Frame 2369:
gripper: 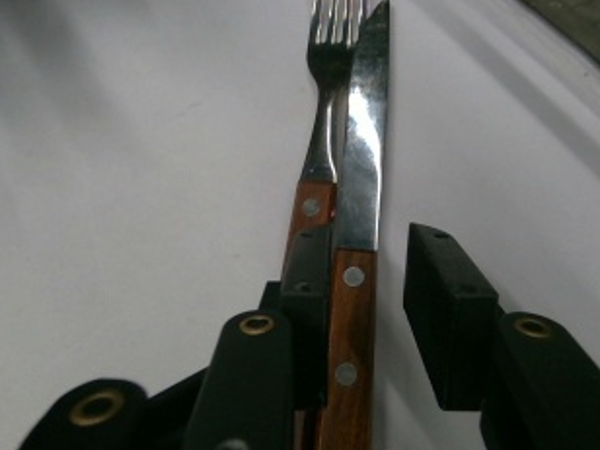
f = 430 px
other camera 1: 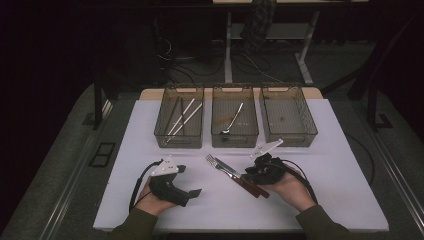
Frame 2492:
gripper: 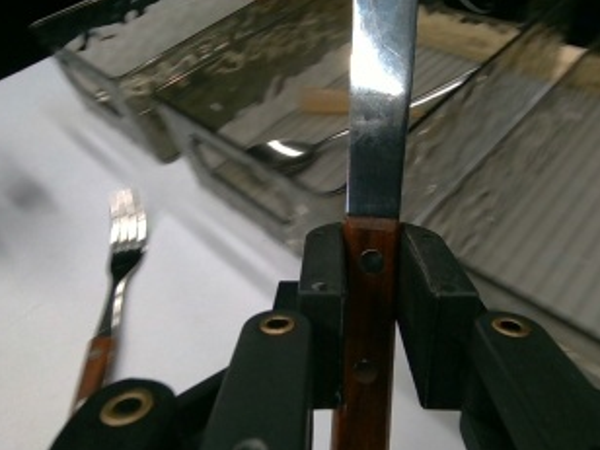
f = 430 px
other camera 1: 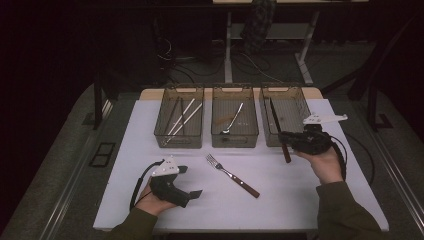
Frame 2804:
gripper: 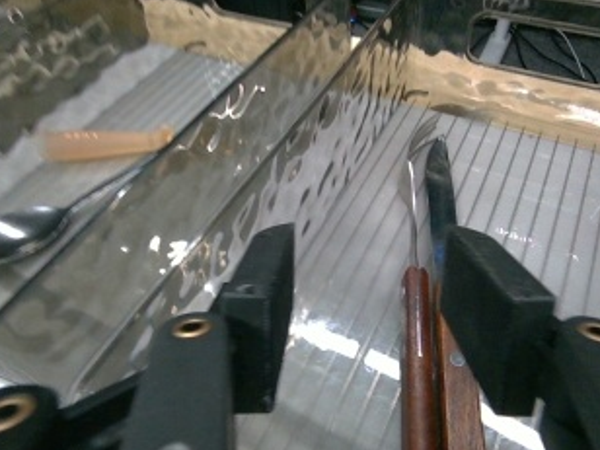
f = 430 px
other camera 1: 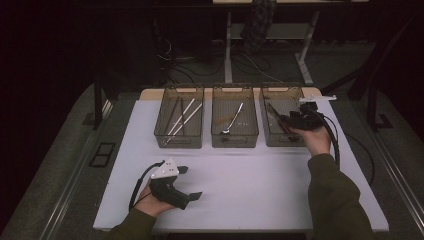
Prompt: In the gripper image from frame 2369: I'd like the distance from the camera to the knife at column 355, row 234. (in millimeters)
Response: ~130mm

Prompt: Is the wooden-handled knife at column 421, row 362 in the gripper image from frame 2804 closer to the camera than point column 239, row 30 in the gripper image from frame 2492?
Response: yes

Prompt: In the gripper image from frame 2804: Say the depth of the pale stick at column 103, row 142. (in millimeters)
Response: ~270mm

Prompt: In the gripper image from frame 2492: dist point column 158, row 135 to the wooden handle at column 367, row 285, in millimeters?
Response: ~272mm

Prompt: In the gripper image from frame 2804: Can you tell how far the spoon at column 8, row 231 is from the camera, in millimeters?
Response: ~230mm

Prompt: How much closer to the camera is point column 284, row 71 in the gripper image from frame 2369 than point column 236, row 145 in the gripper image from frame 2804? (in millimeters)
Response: 34mm

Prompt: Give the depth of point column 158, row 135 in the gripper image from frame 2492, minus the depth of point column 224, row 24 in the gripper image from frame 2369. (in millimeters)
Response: 138mm

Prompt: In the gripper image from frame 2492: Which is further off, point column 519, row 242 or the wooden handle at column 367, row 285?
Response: point column 519, row 242

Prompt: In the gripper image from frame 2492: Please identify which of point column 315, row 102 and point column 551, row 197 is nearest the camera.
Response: point column 551, row 197

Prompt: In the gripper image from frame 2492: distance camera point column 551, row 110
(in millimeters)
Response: ~220mm

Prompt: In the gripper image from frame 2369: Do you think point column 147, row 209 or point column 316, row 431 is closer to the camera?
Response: point column 316, row 431

